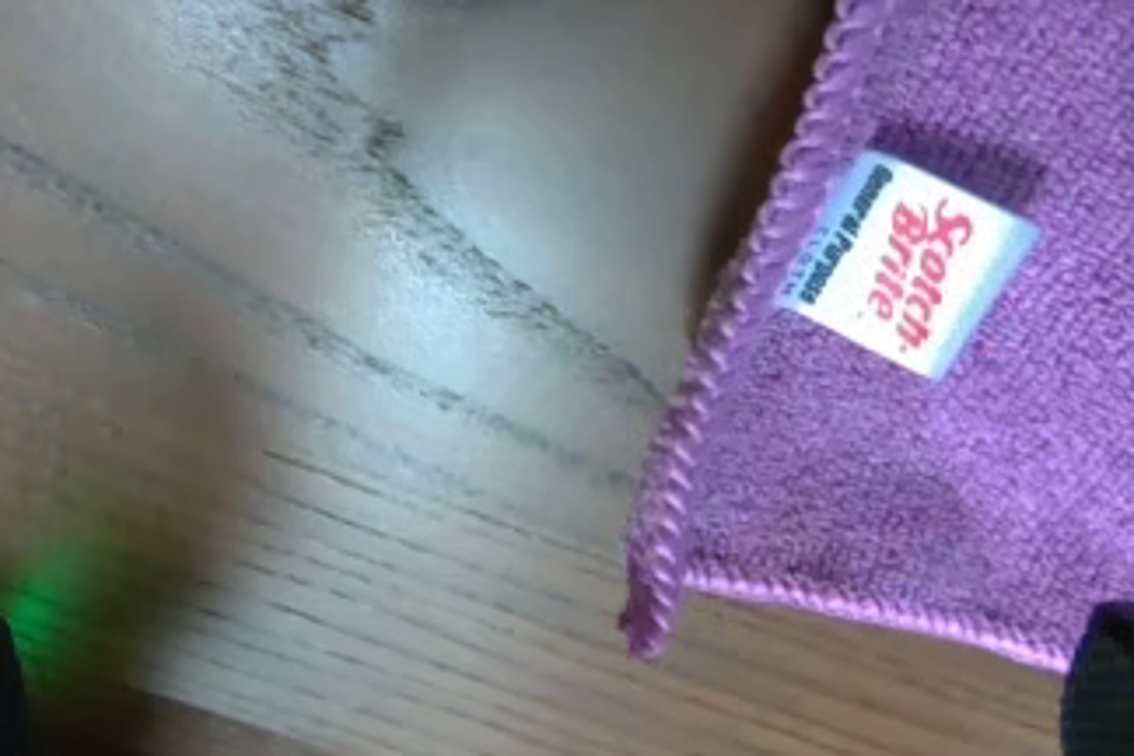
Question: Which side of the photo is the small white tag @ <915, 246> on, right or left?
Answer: right

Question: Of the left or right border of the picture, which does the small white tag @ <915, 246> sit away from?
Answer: left

